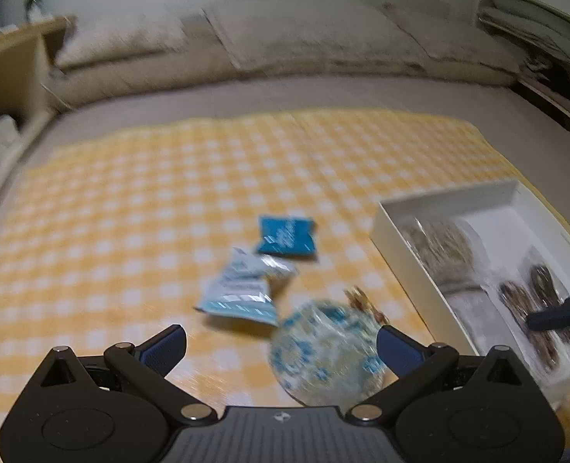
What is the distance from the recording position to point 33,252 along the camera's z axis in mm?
261

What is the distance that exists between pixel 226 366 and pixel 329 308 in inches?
3.70

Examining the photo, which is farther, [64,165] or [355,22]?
[355,22]

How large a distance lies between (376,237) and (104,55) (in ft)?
2.645

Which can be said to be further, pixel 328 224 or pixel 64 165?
pixel 64 165

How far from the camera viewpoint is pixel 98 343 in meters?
0.202

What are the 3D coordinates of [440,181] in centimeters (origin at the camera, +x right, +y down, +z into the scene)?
(25.4, -8.7, 41.9)

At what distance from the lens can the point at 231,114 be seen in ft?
1.800

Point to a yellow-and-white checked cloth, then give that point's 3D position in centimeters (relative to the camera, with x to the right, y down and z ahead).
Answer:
[165, 209], at (-14.7, -2.9, 33.7)

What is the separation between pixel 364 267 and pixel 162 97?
0.639m

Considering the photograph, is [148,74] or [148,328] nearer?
[148,328]

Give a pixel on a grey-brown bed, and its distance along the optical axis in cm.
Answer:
[320, 93], 65.1 cm

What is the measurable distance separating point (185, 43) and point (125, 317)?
784 mm

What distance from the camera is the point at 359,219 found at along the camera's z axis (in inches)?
13.63

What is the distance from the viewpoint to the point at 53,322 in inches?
8.07

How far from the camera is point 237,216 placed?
0.342 m

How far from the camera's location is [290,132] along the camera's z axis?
0.488 m

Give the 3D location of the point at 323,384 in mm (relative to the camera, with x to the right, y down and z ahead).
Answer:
(27, 106, 181)

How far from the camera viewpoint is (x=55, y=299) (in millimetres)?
223
